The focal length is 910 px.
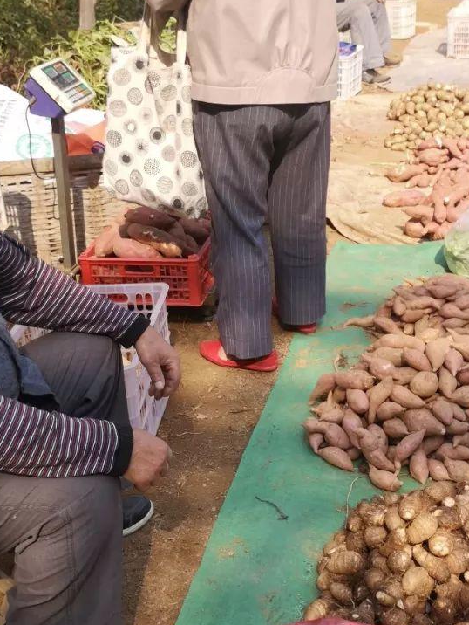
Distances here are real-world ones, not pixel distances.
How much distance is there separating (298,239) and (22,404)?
6.01ft

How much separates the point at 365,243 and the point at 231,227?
61.1 inches

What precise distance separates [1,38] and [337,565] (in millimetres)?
6433

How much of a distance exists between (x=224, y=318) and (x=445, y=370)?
0.88 metres

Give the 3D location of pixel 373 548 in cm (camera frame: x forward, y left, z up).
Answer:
(253, -39, -66)

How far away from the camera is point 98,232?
4.52m

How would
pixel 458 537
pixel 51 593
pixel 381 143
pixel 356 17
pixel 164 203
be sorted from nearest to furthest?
pixel 51 593 < pixel 458 537 < pixel 164 203 < pixel 381 143 < pixel 356 17

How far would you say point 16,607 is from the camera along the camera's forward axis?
2.11 meters

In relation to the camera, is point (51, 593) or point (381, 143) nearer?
point (51, 593)

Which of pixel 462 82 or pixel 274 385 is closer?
pixel 274 385

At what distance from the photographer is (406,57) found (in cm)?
812

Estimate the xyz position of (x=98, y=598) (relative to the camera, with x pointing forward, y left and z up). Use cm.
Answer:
(212, 31, -65)

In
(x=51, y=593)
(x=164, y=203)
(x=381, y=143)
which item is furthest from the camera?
(x=381, y=143)

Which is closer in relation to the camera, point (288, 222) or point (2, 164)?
point (288, 222)

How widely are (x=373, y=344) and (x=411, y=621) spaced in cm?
142

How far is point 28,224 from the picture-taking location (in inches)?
175

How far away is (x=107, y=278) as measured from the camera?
387 centimetres

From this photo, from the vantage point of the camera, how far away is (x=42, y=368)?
8.04 feet

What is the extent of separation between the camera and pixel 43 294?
254 cm

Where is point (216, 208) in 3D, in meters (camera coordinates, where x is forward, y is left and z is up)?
(3.35, 0.06, 0.38)

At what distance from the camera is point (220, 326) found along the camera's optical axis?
3574 millimetres

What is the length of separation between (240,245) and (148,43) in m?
0.86

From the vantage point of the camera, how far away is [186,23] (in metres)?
3.30
